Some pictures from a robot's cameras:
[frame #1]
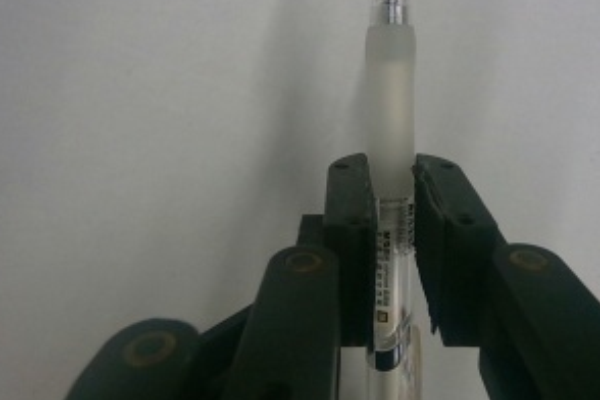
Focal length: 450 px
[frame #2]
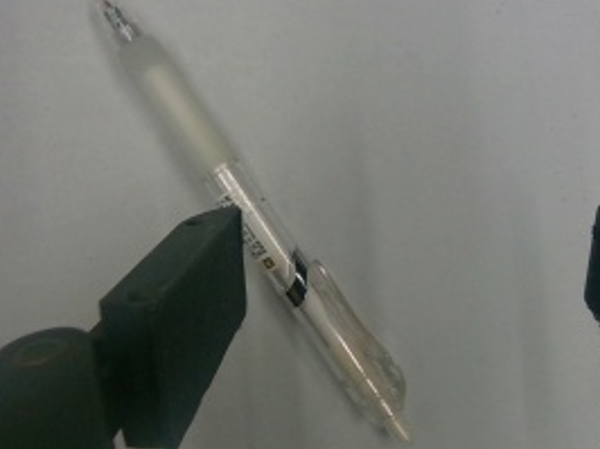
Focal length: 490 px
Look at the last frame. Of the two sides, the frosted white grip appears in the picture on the left.
